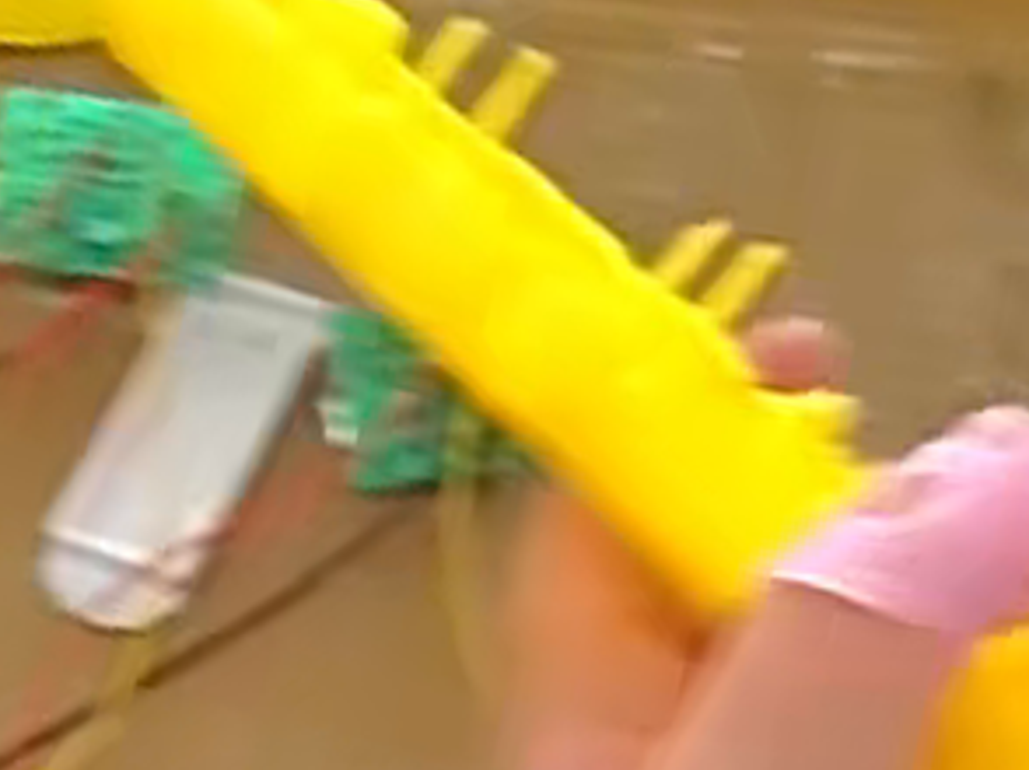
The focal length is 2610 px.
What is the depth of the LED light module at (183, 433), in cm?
35.8
